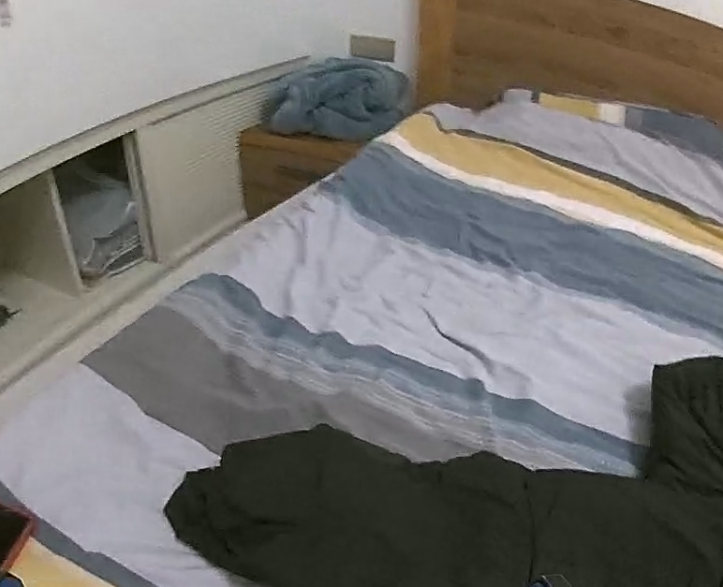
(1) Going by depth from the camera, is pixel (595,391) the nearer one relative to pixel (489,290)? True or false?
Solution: true
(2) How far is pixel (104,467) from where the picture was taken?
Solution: 53.9 centimeters
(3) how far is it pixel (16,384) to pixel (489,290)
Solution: 112.9 centimeters
